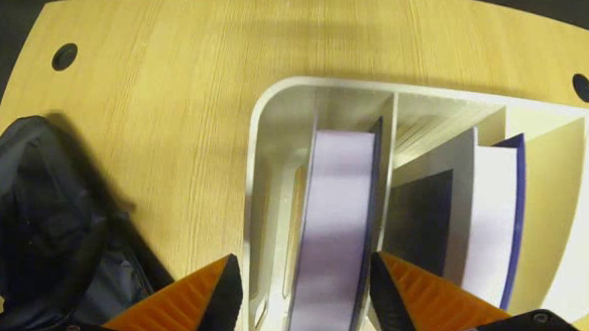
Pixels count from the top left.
Is pixel <145, 205> or is pixel <104, 228> the farther one from the camera?
Pixel <145, 205>

Is pixel <521, 309> or is the schoolbag near <34, 225> the farther one from the camera?
The schoolbag near <34, 225>

Is pixel <149, 201> or is pixel <323, 316> the farther one from the camera?
Pixel <149, 201>

Along the viewing direction, how far away is pixel <130, 238>?
Roughly 352 millimetres

Can you measure pixel <130, 238> to pixel <104, 228>?
Roughly 40 millimetres

Checking: how far is pixel <67, 121> from my camera right now?
Roughly 399 millimetres

Determine the distance from pixel <149, 201> to the schoolbag near <34, 225>.
Roughly 165 millimetres

Give an estimate of the distance between pixel <521, 309> and pixel <323, 316>.
Roughly 241 millimetres

